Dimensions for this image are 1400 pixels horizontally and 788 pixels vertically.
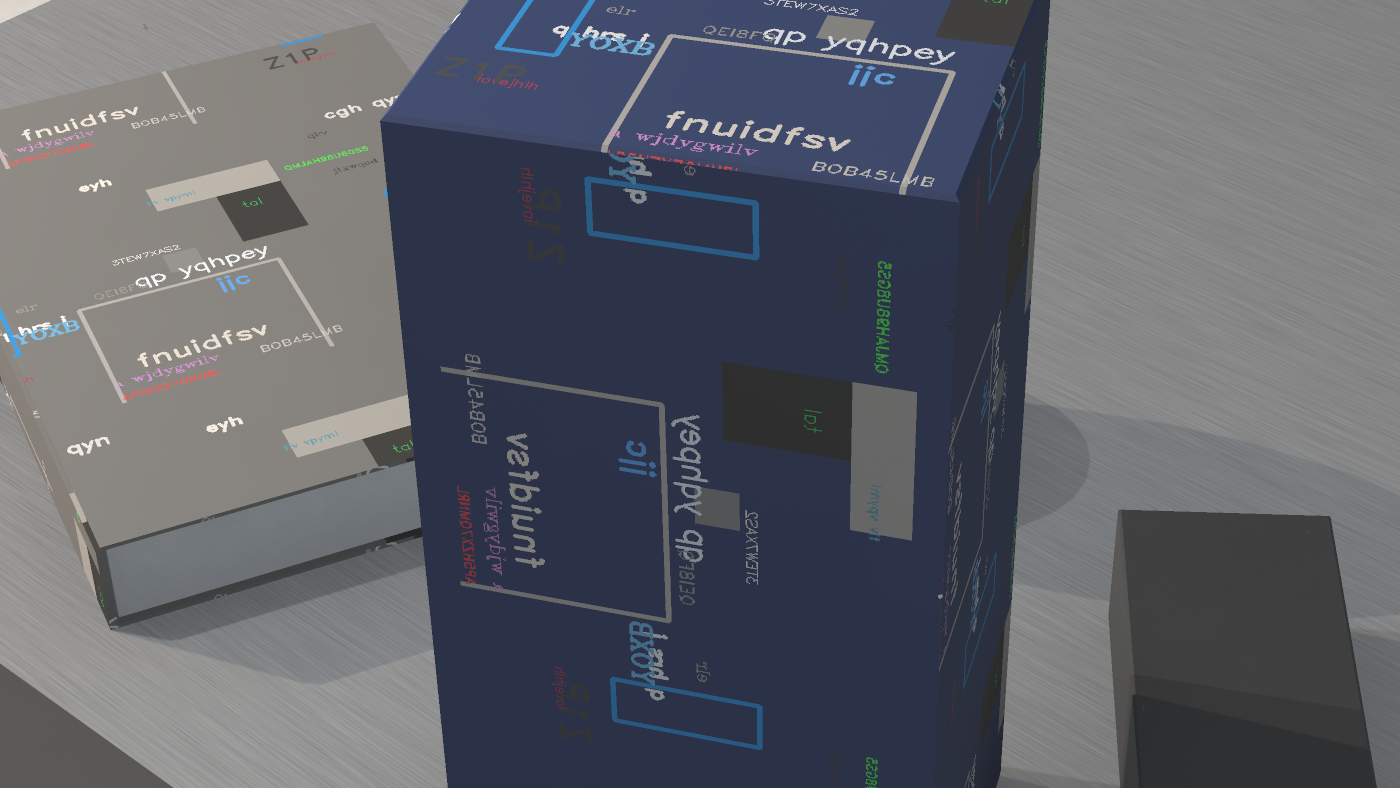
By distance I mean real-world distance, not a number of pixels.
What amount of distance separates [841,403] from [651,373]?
0.097ft

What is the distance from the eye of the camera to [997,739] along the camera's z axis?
0.531 metres

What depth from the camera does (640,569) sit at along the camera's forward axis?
1.459 ft

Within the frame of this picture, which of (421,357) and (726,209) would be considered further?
(421,357)

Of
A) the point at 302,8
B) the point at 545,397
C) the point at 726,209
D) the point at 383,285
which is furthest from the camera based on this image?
the point at 302,8

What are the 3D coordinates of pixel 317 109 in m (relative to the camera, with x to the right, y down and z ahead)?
(-0.097, -0.072, 0.709)

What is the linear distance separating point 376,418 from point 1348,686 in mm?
214

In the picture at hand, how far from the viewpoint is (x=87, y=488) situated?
587 millimetres

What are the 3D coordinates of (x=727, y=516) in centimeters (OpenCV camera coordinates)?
(0.4, 1.9, 43.3)

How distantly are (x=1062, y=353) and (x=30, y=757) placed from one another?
25.5cm

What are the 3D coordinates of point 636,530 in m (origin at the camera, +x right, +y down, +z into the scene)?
(-0.010, 0.022, 0.440)

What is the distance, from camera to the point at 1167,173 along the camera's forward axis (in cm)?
71.9

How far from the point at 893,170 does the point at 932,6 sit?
0.048 metres

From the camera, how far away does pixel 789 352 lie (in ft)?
1.347

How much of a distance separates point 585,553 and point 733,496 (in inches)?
1.18

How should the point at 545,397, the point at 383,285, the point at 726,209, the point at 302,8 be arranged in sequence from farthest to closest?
the point at 302,8
the point at 383,285
the point at 545,397
the point at 726,209

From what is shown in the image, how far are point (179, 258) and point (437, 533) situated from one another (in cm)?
22.5

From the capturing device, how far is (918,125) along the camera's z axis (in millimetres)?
402

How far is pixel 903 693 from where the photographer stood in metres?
0.444

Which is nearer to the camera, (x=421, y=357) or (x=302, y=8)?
(x=421, y=357)

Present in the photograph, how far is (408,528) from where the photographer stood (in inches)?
23.88

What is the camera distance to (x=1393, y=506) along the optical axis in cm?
60.9
